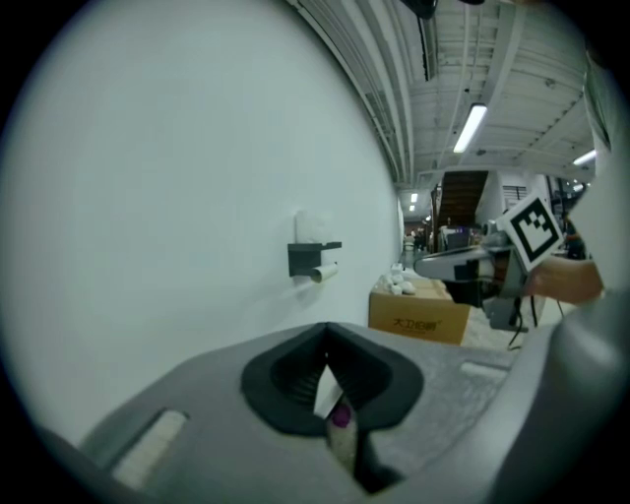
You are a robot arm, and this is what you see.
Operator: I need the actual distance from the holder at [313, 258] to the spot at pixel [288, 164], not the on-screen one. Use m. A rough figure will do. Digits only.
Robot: 0.30
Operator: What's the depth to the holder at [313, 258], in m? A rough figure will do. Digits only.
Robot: 0.48
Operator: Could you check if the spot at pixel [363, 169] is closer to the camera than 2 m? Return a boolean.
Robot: True
